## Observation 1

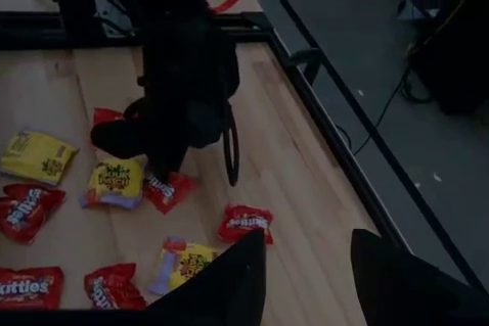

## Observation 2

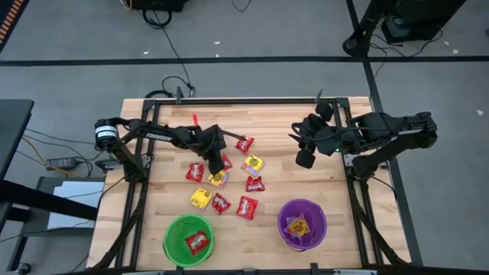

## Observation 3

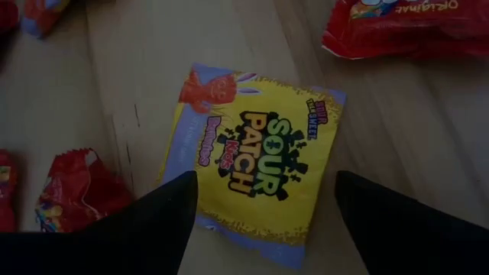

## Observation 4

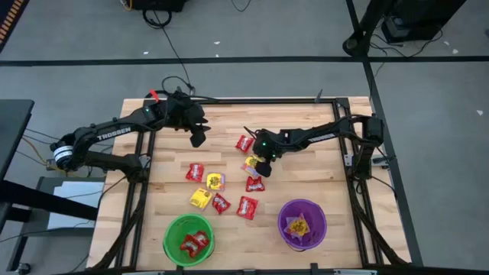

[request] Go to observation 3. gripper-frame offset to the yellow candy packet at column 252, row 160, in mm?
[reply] 8mm left, then 7mm up, then 6mm forward.
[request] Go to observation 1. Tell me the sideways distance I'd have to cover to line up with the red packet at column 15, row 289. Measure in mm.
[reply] 304mm left.
